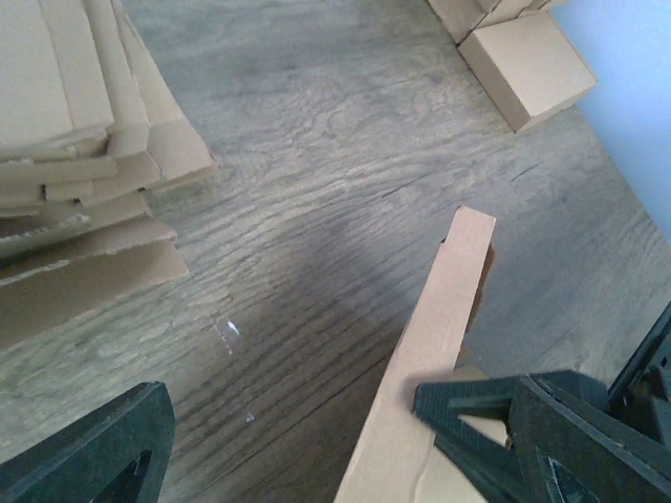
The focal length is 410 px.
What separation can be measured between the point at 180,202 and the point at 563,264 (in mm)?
424

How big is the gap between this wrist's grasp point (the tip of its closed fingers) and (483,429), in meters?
0.154

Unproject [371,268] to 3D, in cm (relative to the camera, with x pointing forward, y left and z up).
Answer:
(36.5, -2.8, -1.2)

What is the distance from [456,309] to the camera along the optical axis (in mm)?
225

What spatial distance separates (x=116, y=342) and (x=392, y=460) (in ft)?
0.628

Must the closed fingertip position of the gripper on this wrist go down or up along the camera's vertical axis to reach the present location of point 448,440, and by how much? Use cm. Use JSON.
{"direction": "down", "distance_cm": 4.8}

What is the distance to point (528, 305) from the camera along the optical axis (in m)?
0.434

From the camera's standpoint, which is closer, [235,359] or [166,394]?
[166,394]

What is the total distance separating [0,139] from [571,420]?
0.330m

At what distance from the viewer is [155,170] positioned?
28.7 centimetres

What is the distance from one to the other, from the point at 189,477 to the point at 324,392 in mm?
106

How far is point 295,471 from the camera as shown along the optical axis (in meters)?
0.283

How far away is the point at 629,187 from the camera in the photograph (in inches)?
23.95

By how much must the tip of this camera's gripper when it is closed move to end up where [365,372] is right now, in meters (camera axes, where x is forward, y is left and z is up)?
(0.235, -0.020, -0.059)

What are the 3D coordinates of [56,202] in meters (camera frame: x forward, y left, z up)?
(0.260, 0.181, 0.034)

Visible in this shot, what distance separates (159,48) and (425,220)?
286 mm

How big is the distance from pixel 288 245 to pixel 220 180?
0.249 ft

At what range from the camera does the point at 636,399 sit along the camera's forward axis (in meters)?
0.176

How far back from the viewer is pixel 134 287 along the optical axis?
25.0cm

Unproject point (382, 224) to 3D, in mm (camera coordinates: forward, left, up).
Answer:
(387, -40, 29)

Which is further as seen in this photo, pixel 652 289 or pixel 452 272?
pixel 652 289

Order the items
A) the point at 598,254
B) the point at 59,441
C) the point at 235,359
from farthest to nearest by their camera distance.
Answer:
the point at 598,254
the point at 235,359
the point at 59,441

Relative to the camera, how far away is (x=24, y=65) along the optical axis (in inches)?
10.87

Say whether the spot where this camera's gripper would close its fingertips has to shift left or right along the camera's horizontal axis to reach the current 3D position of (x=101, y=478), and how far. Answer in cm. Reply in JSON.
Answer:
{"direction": "left", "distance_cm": 4.1}

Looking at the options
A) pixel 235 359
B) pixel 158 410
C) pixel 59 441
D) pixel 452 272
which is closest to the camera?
pixel 59 441

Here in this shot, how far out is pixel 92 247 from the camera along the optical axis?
0.235 meters

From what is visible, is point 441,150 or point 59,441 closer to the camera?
point 59,441
